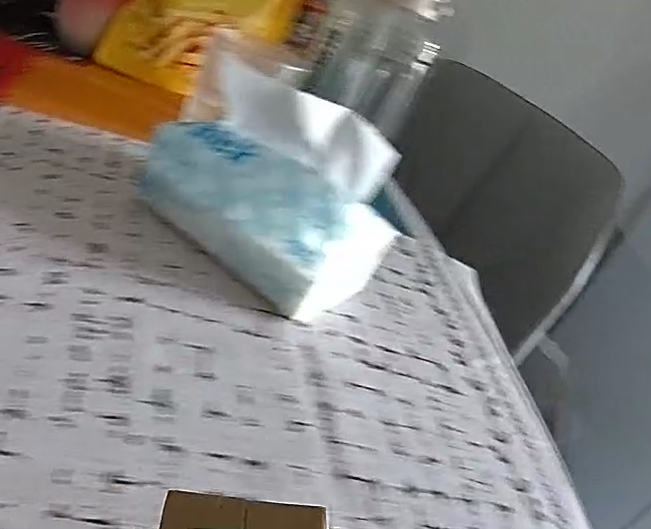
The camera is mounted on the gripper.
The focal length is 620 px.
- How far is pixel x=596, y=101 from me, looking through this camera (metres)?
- 1.080 m
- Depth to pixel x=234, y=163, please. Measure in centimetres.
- 35.7 cm
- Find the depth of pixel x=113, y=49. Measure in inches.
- 23.0 in
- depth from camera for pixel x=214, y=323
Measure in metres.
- 0.312 m
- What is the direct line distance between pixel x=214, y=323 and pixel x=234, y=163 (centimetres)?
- 10.1 cm
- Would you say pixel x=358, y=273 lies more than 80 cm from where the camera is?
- nope
